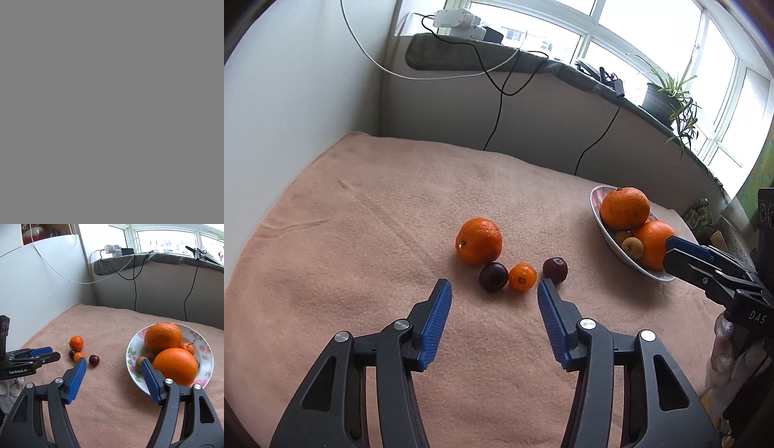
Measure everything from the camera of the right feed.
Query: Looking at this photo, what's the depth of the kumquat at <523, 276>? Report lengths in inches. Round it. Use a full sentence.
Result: The estimated depth of the kumquat at <523, 276> from the camera is 6 inches.
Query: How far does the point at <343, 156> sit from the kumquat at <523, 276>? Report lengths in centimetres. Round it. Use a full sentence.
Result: Taking depth into account, the kumquat at <523, 276> and the point at <343, 156> are 29 centimetres apart.
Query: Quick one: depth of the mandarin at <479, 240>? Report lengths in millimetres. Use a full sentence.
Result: The distance between the lens and the mandarin at <479, 240> is 164 millimetres.
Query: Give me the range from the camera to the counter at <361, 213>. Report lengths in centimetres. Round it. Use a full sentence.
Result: From where the picture was taken, the counter at <361, 213> is about 18 centimetres away.
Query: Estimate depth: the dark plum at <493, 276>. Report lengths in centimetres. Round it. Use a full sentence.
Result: In camera coordinates, the dark plum at <493, 276> has a depth of 16 centimetres.
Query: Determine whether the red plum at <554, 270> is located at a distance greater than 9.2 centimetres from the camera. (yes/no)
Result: yes
